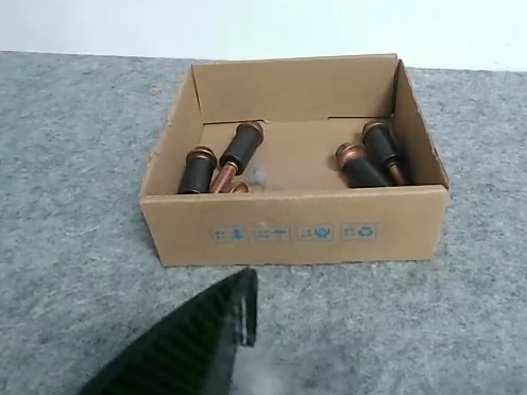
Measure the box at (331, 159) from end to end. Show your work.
Actual span ≈ 15.6 cm
Opposite edges: (147, 166), (437, 155)
Apparent span = √((437 − 147)² + (166 − 155)²) = 290 px
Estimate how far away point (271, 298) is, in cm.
24.9
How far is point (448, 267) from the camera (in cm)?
26.1
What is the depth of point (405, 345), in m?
0.226
